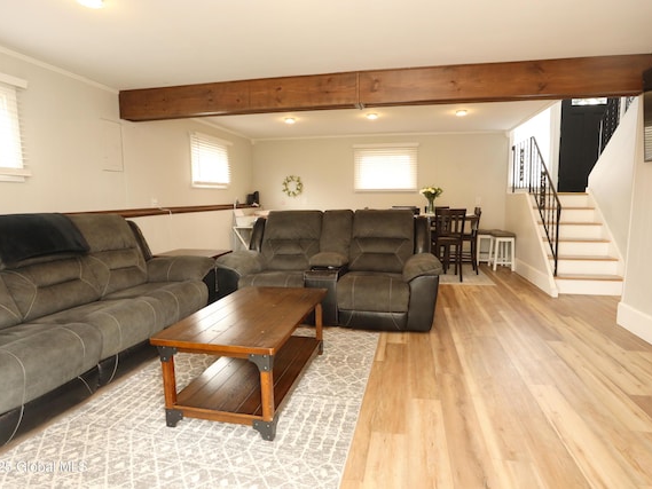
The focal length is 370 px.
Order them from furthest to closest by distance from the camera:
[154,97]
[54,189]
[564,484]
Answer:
1. [154,97]
2. [54,189]
3. [564,484]

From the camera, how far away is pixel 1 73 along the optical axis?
2.65 metres

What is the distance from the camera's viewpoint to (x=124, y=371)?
2223 millimetres

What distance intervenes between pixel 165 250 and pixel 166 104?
1.59 m

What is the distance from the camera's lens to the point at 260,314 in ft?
6.81

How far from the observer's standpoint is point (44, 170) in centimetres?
299

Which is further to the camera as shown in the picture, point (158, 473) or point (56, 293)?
point (56, 293)

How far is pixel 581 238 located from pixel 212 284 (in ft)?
14.9

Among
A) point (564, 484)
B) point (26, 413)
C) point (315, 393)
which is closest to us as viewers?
point (564, 484)

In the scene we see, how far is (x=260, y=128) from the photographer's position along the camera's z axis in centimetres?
575

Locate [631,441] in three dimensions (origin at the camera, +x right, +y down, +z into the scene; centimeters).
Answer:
(137, 88, 160)

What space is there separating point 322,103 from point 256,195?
3491 millimetres

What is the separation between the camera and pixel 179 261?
311 centimetres

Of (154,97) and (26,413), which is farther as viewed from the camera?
(154,97)

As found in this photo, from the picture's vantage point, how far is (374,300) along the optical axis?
296 cm

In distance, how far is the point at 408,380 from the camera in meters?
2.19

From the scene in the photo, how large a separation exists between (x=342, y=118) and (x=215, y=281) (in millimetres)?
2982

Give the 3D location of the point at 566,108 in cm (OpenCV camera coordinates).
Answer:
(383, -217, 571)

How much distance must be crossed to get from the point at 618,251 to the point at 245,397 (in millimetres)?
4664

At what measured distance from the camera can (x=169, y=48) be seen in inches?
108

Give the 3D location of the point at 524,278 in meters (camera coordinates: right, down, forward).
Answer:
(2.68, 0.47, 4.87)

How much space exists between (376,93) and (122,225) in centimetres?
245

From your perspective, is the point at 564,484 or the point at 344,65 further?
the point at 344,65
